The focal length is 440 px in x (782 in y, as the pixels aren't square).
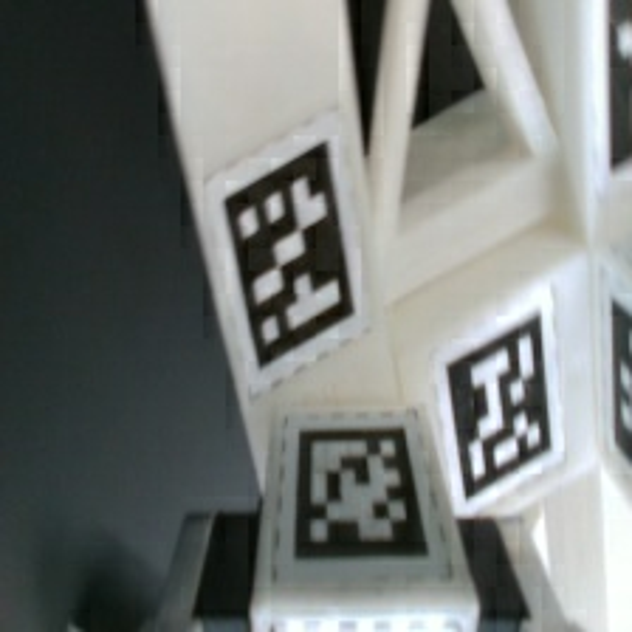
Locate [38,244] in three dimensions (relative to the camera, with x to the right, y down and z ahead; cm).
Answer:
(-11.0, -1.5, 17.4)

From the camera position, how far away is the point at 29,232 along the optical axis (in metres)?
0.173

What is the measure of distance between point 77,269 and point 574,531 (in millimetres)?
178

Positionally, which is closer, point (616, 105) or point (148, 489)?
point (616, 105)

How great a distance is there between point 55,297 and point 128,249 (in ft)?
0.104

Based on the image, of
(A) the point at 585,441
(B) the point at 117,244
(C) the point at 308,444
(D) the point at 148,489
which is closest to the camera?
(C) the point at 308,444

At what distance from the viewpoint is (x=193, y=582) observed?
66 mm

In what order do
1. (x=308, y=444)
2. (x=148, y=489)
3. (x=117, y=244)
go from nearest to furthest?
(x=308, y=444), (x=117, y=244), (x=148, y=489)

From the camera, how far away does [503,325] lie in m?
0.087

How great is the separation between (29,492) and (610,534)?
0.215 metres

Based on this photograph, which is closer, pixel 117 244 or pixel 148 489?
pixel 117 244

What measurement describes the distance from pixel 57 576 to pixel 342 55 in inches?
7.99

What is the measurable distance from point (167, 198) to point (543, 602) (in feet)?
0.499

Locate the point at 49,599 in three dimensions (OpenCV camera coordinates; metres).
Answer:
(-0.126, 0.075, 0.207)

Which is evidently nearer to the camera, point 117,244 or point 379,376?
point 379,376

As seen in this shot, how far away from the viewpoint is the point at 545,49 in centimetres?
8.6

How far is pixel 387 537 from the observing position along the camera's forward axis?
63mm

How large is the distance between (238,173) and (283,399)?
0.026 meters

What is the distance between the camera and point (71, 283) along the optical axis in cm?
17.8

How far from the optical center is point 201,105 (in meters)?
0.074

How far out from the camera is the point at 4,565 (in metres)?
0.201

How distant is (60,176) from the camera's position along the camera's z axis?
170 mm

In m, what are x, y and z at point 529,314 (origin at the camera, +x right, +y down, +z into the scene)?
(0.041, 0.000, 0.087)
